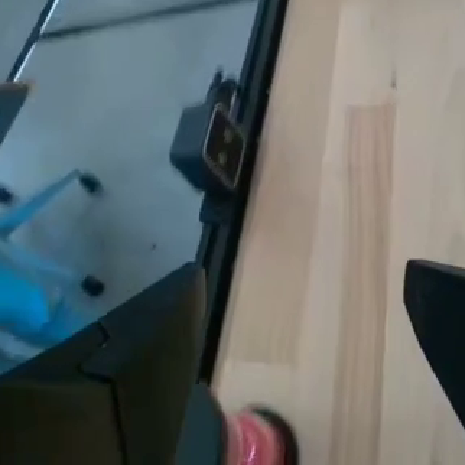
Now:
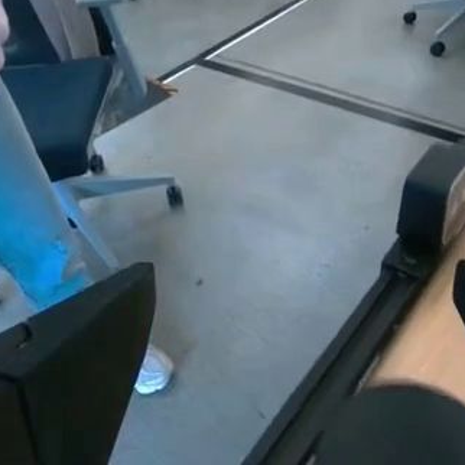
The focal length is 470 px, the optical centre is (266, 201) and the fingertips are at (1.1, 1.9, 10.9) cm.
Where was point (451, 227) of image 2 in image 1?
[230, 171]
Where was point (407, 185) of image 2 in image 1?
[175, 159]
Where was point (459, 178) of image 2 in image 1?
[209, 133]
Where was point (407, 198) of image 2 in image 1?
[181, 168]
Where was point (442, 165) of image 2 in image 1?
[193, 129]
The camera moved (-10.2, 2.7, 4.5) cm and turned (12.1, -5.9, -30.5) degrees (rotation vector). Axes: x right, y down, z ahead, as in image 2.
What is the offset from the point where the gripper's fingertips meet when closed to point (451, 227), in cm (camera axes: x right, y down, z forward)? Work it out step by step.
Same point in image 1: (230, 171)
Lens distortion: small
Without the rotation = (230, 171) rotated by (-12.1, 5.9, 30.5) degrees = (271, 265)
Parallax in x = 271 - 451 = -180 px
Pixels from centre = 271 - 266 = 5 px
Depth = (focal length × move right - pixels from centre × move ahead) / parallax = (470 × (-10.2) - 5 × 4.5) / (-180) = (-4794 - 22.5) / (-180) = -4816.5 / (-180) = 26.8 cm
Right of the camera = (x - centre x) × depth / focal length = (451 - 266) × 26.8 / 470 = 10.5 cm
Down from the camera = (y - centre y) × depth / focal length = (227 - 201) × 26.8 / 470 = 1.5 cm
Offset = (right, down, depth) - fingertips = (10.5, 1.5, 26.8) - (1.1, 1.9, 10.9) = (9.4, -0.4, 15.9) cm
Between the fingers? no
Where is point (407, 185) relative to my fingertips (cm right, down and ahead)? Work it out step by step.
Same point in image 1: (175, 159)
Lens distortion: small
Without the rotation = (175, 159) rotated by (-12.1, 5.9, 30.5) degrees = (230, 227)
Parallax in x = 230 - 407 = -177 px
Pixels from centre = 230 - 266 = -36 px
Depth = (focal length × move right - pixels from centre × move ahead) / parallax = (470 × (-10.2) - (-36) × 4.5) / (-177) = (-4794 - (-162)) / (-177) = -4632 / (-177) = 26.2 cm
Right of the camera = (x - centre x) × depth / focal length = (407 - 266) × 26.2 / 470 = 7.9 cm
Down from the camera = (y - centre y) × depth / focal length = (185 - 201) × 26.2 / 470 = -0.9 cm
Offset = (right, down, depth) - fingertips = (7.9, -0.9, 26.2) - (1.1, 1.9, 10.9) = (6.8, -2.8, 15.3) cm
Between the fingers? no
